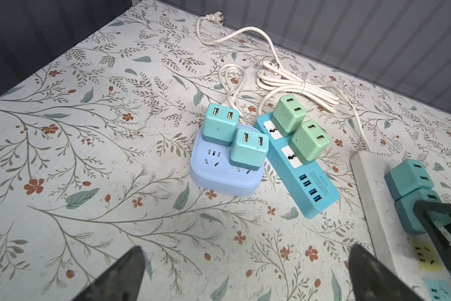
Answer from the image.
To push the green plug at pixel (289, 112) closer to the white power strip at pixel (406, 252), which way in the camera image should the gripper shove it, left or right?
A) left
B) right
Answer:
B
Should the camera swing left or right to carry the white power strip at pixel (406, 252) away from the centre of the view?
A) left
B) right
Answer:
A
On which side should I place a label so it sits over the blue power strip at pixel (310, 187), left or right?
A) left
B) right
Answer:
B
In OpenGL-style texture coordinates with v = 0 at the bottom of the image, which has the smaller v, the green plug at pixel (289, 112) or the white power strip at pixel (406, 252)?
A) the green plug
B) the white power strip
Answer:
B
